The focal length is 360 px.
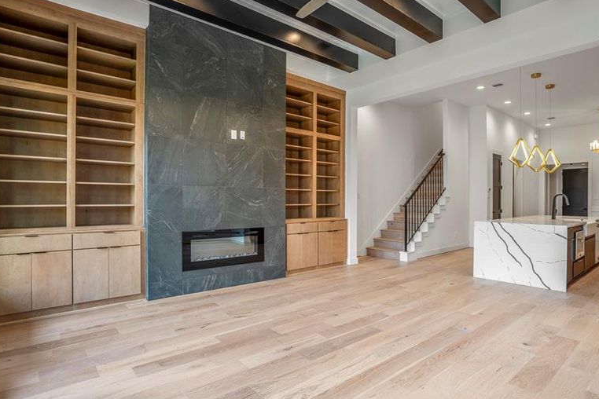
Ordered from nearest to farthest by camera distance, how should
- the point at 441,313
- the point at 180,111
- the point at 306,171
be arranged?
the point at 441,313 < the point at 180,111 < the point at 306,171

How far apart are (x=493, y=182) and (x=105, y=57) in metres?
8.25

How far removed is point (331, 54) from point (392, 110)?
3.02 metres

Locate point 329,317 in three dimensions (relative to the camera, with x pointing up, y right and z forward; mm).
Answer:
(-1160, 303, 3492)

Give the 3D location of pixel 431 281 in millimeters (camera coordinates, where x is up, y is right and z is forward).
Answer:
(-1154, 1858, 4921)

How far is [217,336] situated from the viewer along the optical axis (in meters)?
3.08

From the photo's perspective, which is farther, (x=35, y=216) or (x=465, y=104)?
(x=465, y=104)

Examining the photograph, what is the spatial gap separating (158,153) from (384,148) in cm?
490

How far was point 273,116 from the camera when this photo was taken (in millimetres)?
5228

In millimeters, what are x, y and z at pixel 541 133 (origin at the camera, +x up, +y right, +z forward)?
(2033, 7401, 10471)

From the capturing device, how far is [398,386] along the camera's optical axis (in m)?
2.22

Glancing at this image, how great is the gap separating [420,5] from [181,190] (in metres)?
3.59

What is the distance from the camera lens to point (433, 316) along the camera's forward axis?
11.3 feet

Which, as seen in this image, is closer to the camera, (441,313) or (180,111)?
(441,313)

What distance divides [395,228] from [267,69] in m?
4.24

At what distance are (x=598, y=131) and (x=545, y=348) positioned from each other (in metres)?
9.54

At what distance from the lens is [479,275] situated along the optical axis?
16.9 ft

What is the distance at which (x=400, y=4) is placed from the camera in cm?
387

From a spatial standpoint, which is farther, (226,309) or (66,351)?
(226,309)

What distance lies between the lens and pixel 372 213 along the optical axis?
7396 mm

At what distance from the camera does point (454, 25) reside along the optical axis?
171 inches

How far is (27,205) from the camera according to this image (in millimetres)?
3608

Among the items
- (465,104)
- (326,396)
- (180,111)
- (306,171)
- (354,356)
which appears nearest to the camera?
(326,396)
